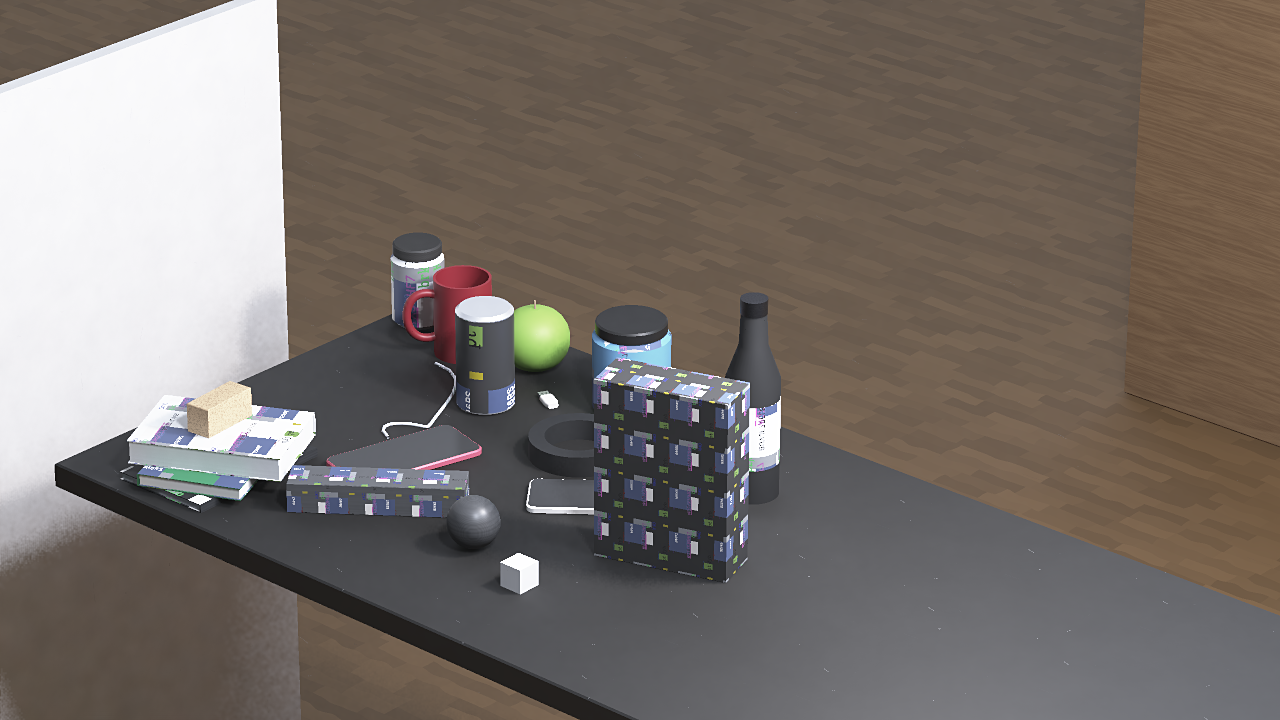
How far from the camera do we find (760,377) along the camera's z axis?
473.2cm

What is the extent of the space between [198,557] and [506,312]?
2.445 ft

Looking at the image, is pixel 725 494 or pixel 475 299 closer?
pixel 725 494

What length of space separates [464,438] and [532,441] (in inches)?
3.43

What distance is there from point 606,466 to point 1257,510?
1998 mm

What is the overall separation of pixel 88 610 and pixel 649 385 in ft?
3.553

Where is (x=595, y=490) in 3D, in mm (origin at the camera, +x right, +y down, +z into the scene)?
(-47, 137, 4649)

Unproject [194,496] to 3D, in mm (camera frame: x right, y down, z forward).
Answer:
(-480, 147, 4784)

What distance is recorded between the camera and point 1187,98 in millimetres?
6486

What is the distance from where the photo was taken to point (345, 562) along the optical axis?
4.668 metres

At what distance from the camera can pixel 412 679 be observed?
5.944 metres

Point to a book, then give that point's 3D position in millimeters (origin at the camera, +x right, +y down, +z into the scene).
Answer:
(228, 450), at (-444, 98, 4790)

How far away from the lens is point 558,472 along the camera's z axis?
4852 mm

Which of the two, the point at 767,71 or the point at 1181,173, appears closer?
the point at 1181,173

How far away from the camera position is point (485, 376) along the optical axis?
496.2cm

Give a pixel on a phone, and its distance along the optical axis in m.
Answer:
(412,451), 4.887 m

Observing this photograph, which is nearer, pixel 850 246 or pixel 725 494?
pixel 725 494

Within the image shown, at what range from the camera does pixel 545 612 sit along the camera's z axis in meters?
4.569

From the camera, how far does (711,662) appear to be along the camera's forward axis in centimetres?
447.5
